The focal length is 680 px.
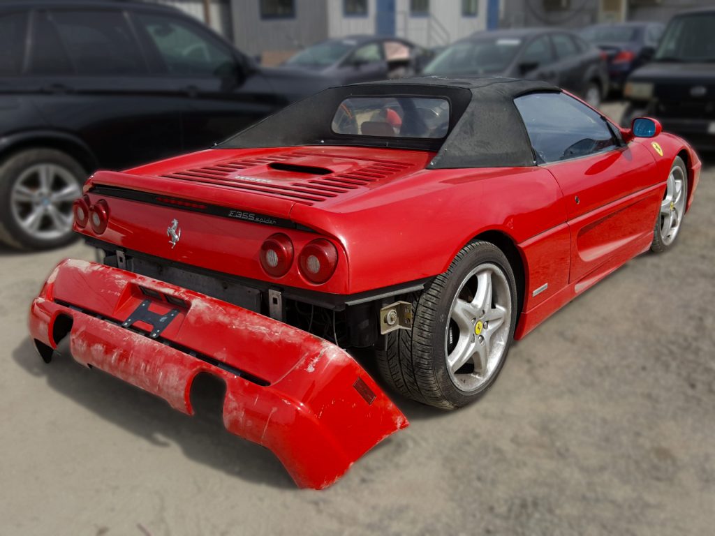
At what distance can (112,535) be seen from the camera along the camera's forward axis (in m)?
2.19

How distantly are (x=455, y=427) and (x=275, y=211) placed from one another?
45.7 inches

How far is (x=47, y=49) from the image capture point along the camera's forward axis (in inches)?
200

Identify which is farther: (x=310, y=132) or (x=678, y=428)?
(x=310, y=132)

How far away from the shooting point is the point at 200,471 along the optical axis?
250 cm

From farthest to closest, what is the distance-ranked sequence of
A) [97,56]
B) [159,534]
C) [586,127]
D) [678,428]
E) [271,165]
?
1. [97,56]
2. [586,127]
3. [271,165]
4. [678,428]
5. [159,534]

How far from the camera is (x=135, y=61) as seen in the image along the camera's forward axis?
5.52m

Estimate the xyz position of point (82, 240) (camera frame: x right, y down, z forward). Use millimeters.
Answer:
(-2169, -217, 5344)

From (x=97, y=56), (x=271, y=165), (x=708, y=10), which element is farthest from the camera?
(x=708, y=10)

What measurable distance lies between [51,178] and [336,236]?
3.64 metres

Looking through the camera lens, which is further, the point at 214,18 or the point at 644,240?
the point at 214,18

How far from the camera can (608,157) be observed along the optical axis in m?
3.73

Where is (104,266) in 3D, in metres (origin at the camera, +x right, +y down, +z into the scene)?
(-1.10, 0.00, 2.94)

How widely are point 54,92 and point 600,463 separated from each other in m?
4.50

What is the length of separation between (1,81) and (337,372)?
12.8ft

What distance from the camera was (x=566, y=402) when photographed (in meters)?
2.93

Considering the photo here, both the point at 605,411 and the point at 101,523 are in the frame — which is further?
the point at 605,411

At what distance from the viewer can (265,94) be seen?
247 inches

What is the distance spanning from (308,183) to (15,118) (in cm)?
311

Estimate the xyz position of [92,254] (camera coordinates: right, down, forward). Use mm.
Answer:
(-1980, -102, 5070)

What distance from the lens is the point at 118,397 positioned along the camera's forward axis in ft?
9.86

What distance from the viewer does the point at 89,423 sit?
9.25 feet
